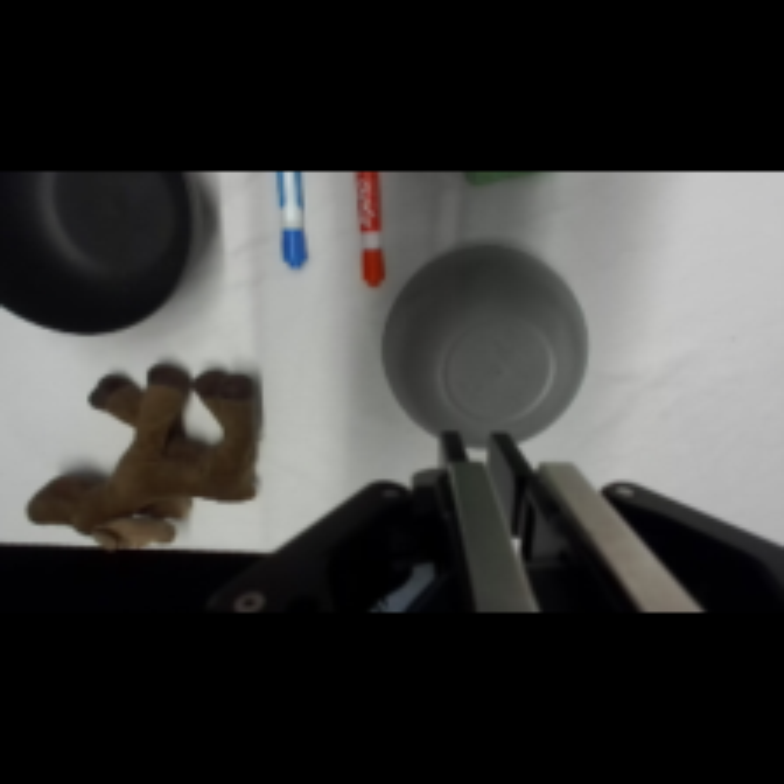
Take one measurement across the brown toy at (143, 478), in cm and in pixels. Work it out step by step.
True span ≈ 16.1 cm
Opposite edges: (140, 546), (150, 371)
Span in pixels = sqrt((150 - 140)^2 + (546 - 371)^2) = 175 px
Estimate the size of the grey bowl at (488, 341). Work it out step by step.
True span ≈ 15.8 cm
Opposite edges: (413, 417), (554, 276)
Span in pixels = sqrt((554 - 413)^2 + (417 - 276)^2) = 199 px
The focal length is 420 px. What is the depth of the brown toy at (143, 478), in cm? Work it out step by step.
Distance = focal length * true span / span in pixels = 420 * 16.1 / 175 = 38.6 cm
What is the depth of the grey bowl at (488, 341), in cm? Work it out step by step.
Distance = focal length * true span / span in pixels = 420 * 15.8 / 199 = 33.3 cm
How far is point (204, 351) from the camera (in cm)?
37.6
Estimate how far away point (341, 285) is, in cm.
35.8
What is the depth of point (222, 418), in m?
0.355
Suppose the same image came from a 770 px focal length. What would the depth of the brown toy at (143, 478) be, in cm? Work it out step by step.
Distance = focal length * true span / span in pixels = 770 * 16.1 / 175 = 70.8 cm
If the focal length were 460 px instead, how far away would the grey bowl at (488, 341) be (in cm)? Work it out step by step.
Distance = focal length * true span / span in pixels = 460 * 15.8 / 199 = 36.5 cm
